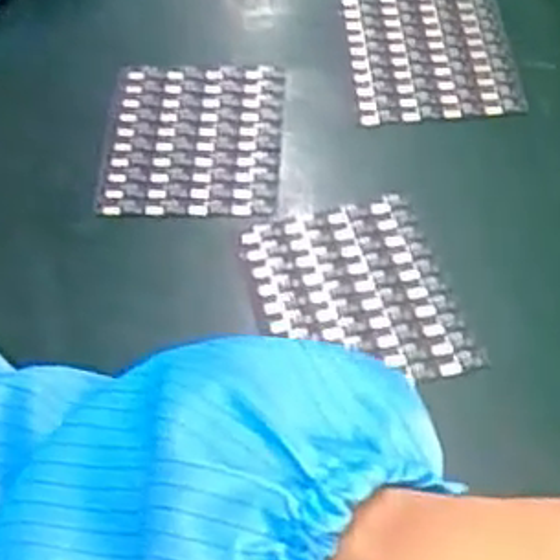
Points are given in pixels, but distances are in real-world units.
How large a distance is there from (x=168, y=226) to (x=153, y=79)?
95 millimetres

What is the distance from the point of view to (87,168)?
557 mm

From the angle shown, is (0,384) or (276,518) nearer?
(276,518)

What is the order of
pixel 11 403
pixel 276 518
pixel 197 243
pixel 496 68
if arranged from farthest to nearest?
pixel 496 68, pixel 197 243, pixel 11 403, pixel 276 518

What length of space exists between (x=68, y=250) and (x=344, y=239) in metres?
0.123

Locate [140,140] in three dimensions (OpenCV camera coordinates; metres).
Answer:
(-0.068, -0.068, 0.570)

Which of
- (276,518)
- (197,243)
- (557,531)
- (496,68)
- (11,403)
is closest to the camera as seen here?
(557,531)

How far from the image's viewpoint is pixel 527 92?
1.897 ft

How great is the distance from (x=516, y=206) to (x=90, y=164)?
200mm

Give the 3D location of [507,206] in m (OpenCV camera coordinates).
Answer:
(0.104, -0.034, 0.538)

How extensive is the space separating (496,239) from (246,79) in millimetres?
152

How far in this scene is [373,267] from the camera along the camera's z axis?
1.685ft

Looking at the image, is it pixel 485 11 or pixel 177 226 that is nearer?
pixel 177 226

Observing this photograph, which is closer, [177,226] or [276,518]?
[276,518]

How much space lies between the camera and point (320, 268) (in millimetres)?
515

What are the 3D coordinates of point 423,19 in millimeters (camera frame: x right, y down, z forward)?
(75, -136, 611)

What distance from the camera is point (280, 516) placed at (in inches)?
10.55

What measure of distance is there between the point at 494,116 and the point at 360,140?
2.59 inches

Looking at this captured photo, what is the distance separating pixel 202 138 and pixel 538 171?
0.160m

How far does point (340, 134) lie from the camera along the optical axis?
1.878 feet

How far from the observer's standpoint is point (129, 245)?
52.8 centimetres

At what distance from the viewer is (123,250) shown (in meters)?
0.525

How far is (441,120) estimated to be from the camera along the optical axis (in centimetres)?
57.1
